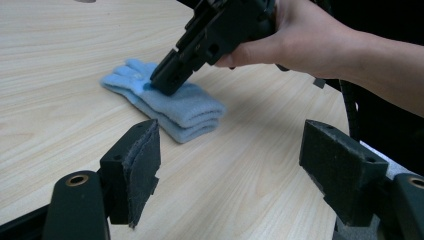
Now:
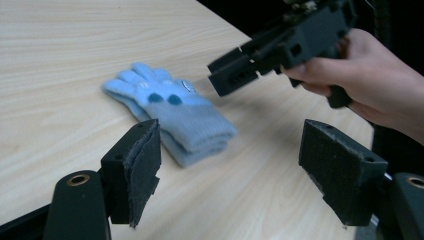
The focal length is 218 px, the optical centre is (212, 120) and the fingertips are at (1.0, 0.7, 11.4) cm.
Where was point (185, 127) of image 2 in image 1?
[177, 106]
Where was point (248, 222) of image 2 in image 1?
[242, 185]
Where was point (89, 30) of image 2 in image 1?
[83, 35]
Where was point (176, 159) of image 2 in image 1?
[173, 136]
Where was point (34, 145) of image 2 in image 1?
[46, 132]
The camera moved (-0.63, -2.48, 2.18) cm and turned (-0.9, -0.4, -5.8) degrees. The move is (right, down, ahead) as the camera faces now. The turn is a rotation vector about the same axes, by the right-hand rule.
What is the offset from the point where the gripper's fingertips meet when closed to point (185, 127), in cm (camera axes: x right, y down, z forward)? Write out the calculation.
Match in image 1: (177, 106)
Lens distortion: small
Corrected for the turn = (177, 106) rotated by (0.9, 0.4, 5.8) degrees = (180, 99)
Parallax in y = 99 - 127 = -28 px
Pixels from centre = 99 - 120 = -21 px
Depth = (focal length × move down - pixels from centre × move ahead) / parallax = (218 × (-2.48) - (-21) × 2.18) / (-28) = (-540.64 - (-45.78)) / (-28) = -494.86 / (-28) = 17.7 cm
Right of the camera = (x - centre x) × depth / focal length = (185 - 212) × 17.7 / 218 = -2.2 cm
Down from the camera = (y - centre y) × depth / focal length = (127 - 120) × 17.7 / 218 = 0.6 cm
Offset = (right, down, depth) - fingertips = (-2.2, 0.6, 17.7) - (1.0, 0.7, 11.4) = (-3.2, -0.1, 6.3) cm
Between the fingers? no
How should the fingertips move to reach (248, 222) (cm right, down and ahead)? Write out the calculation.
Match in image 1: (242, 185)
Lens distortion: small
Corrected for the turn = (242, 185) rotated by (0.9, 0.4, 5.8) degrees = (237, 184)
Parallax in y = 184 - 222 = -38 px
Pixels from centre = 184 - 120 = 64 px
Depth = (focal length × move down - pixels from centre × move ahead) / parallax = (218 × (-2.48) - 64 × 2.18) / (-38) = (-540.64 - 139.52) / (-38) = -680.16 / (-38) = 17.9 cm
Right of the camera = (x - centre x) × depth / focal length = (248 - 212) × 17.9 / 218 = 3.0 cm
Down from the camera = (y - centre y) × depth / focal length = (222 - 120) × 17.9 / 218 = 8.4 cm
Offset = (right, down, depth) - fingertips = (3.0, 8.4, 17.9) - (1.0, 0.7, 11.4) = (2.0, 7.7, 6.5) cm
Between the fingers? no
